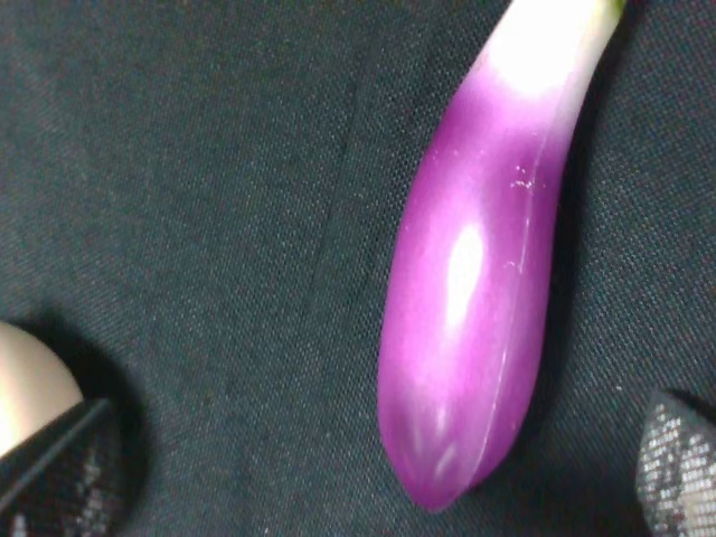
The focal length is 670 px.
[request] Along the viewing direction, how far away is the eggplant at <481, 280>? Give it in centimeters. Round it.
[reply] ~19 cm
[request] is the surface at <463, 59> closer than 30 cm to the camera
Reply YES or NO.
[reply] YES
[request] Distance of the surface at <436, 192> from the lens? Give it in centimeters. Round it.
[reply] ~19 cm
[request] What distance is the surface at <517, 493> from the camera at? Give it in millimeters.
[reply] ~239 mm
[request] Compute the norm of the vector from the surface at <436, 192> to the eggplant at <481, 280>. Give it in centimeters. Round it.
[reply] ~3 cm
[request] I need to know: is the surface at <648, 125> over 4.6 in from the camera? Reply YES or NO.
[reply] YES
